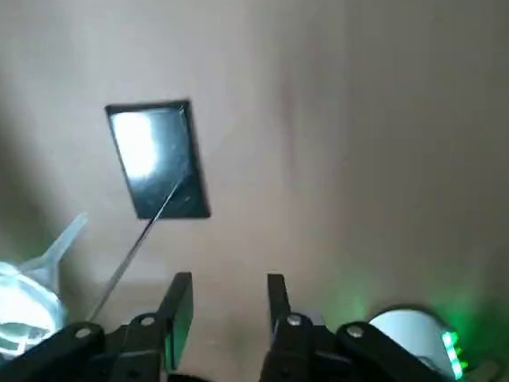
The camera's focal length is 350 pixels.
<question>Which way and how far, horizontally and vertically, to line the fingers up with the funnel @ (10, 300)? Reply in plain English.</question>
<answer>In the wrist camera view, aligning the jaws with the funnel @ (10, 300) takes a move of 0.161 metres left and 0.048 metres down.</answer>
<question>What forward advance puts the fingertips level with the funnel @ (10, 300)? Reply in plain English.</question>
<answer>Looking down the gripper's axis, the fingertips are behind the funnel @ (10, 300) by 0.081 metres.</answer>
